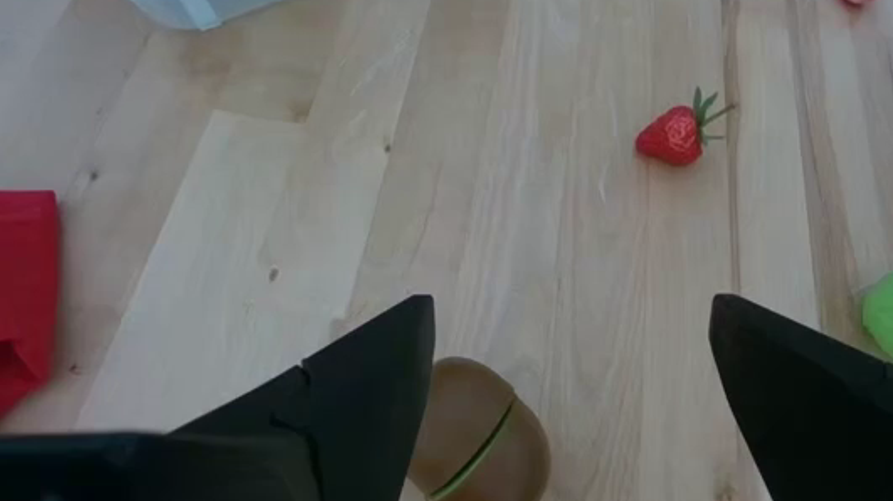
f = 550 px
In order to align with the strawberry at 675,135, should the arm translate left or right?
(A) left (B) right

B

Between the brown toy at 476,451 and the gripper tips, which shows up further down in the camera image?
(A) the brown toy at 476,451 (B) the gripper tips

A

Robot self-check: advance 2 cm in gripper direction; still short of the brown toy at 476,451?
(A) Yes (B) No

A

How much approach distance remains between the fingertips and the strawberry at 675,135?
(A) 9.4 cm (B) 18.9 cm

B

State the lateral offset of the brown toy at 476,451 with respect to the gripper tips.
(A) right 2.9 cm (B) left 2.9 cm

B

